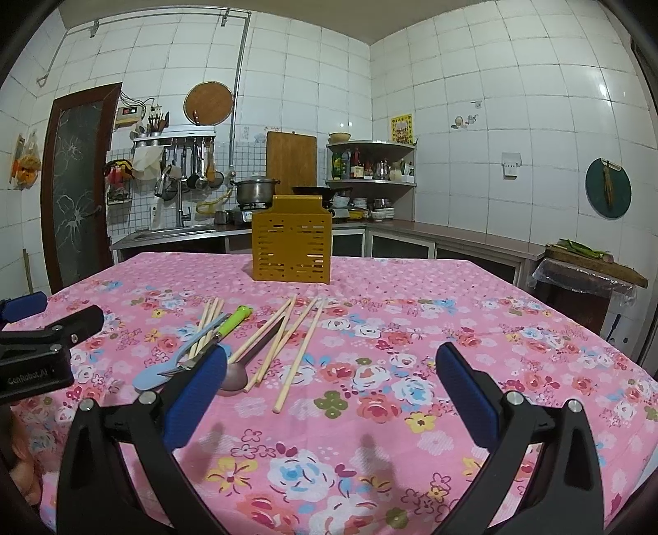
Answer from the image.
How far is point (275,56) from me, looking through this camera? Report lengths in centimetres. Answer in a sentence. The estimated depth of point (275,56) from the camera is 149.4 centimetres.
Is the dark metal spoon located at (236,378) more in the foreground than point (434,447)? No.
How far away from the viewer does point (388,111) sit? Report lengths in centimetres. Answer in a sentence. The estimated depth of point (388,111) from the camera is 197.5 centimetres.
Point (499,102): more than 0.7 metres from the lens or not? Yes.
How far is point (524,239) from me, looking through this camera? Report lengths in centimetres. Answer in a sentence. In camera coordinates, point (524,239) has a depth of 123.9 centimetres.
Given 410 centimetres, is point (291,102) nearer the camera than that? Yes.
